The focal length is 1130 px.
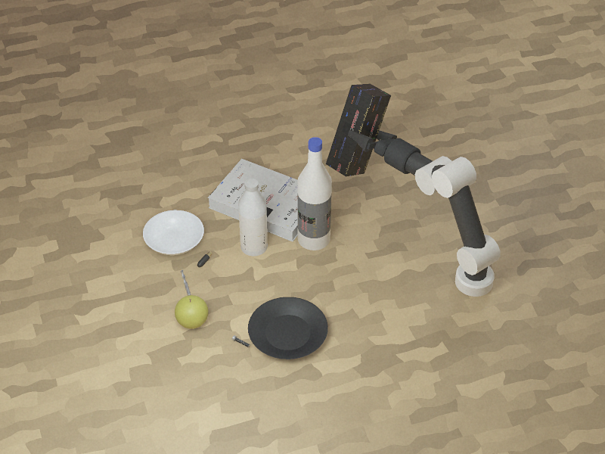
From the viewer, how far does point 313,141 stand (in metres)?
2.423

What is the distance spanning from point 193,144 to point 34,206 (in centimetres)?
43.3

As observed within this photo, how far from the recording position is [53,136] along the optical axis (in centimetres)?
288.7

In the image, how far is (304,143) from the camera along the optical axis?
287.1 centimetres

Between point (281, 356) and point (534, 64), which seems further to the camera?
point (534, 64)

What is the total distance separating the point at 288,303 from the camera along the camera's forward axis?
247.8cm

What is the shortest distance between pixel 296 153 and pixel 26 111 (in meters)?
0.730

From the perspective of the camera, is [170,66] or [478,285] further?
[170,66]

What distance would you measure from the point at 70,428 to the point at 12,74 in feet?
3.901

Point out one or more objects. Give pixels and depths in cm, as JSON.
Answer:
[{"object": "box", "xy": [361, 121], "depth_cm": 259.3}]

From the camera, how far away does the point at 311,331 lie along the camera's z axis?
243.7 cm

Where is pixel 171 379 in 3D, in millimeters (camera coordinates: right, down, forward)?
(-274, 318, 2352)

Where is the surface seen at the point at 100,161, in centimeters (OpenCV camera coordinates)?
(-50.5, -16.4, 282.1)

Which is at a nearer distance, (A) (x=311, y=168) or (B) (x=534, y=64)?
(A) (x=311, y=168)

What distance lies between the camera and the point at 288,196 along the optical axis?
268.6cm

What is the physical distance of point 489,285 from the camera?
2499 mm

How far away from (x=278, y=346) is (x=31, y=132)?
0.952 metres

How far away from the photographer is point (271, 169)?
2.750 metres
